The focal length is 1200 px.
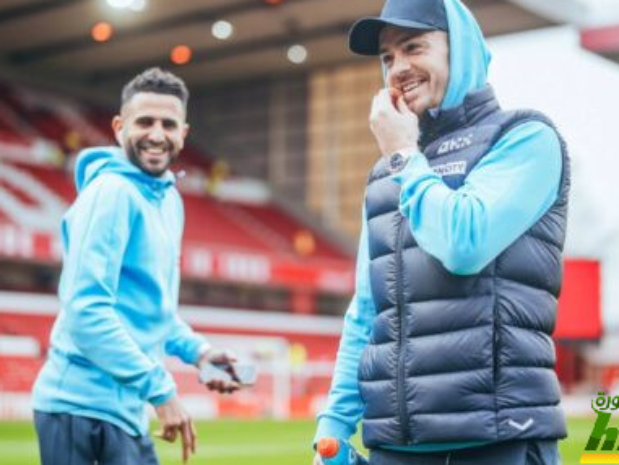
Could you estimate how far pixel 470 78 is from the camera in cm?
293

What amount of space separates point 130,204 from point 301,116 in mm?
38196

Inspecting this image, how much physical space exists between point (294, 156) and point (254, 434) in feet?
74.8

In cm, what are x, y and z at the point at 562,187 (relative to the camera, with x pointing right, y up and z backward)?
(60, 11, -286)

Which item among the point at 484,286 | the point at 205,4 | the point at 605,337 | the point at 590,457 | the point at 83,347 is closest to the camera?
the point at 484,286

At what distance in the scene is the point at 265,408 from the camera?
101 feet

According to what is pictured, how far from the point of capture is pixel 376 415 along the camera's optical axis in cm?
285

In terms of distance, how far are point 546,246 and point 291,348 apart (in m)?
33.3

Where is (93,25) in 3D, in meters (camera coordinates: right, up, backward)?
(-6.08, 5.83, -33.84)

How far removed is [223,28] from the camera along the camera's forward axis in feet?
112

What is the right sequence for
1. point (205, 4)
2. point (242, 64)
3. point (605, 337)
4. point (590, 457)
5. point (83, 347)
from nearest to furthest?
point (83, 347) → point (590, 457) → point (205, 4) → point (242, 64) → point (605, 337)

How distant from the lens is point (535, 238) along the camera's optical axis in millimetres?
2779

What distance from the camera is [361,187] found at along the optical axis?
43.1 metres

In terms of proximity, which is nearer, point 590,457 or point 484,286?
point 484,286

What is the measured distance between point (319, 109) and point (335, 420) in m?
39.3

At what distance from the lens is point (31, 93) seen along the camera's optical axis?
39.4 meters

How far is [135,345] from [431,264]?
53.1 inches

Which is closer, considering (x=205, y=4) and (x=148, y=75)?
(x=148, y=75)

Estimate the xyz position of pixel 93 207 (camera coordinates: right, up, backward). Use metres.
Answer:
(-0.69, 0.08, -3.85)

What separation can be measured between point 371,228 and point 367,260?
0.11m

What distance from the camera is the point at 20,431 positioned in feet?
65.9

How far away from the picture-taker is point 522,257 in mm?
2736
